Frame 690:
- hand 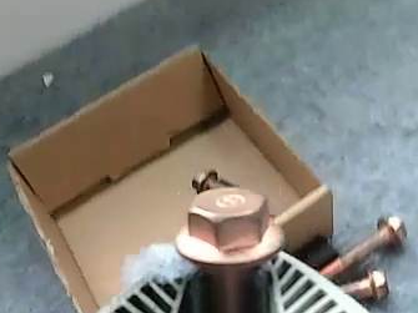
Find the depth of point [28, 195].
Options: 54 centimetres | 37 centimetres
37 centimetres
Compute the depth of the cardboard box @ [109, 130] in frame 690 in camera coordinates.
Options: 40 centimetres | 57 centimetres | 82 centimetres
40 centimetres
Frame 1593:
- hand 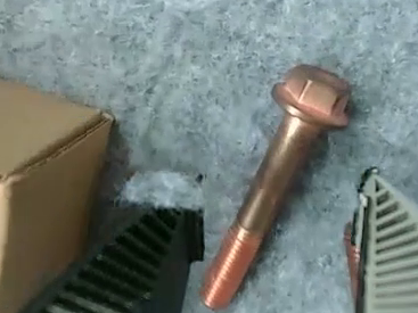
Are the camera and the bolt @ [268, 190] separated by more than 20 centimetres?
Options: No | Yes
No
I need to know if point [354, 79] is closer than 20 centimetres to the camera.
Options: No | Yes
Yes
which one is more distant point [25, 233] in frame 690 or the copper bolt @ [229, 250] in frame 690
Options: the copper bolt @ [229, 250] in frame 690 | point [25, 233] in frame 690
point [25, 233] in frame 690
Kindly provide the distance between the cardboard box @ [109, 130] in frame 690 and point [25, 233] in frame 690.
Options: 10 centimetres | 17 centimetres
10 centimetres
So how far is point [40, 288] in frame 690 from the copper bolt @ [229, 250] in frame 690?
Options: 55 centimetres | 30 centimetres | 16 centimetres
30 centimetres
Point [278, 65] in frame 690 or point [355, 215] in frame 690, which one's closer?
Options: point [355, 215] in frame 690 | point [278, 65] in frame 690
point [355, 215] in frame 690
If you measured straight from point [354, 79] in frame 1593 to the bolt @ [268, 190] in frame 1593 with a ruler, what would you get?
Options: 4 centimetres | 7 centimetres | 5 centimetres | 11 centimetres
4 centimetres
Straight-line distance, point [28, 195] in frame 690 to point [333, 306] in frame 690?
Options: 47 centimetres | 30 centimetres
30 centimetres
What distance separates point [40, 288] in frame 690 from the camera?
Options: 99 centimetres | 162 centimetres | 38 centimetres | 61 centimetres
38 centimetres
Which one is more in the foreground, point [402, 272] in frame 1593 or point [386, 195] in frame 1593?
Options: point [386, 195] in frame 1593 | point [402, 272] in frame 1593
point [402, 272] in frame 1593
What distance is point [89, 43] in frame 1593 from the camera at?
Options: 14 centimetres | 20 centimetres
14 centimetres
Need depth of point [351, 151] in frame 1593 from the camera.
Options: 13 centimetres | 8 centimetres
13 centimetres
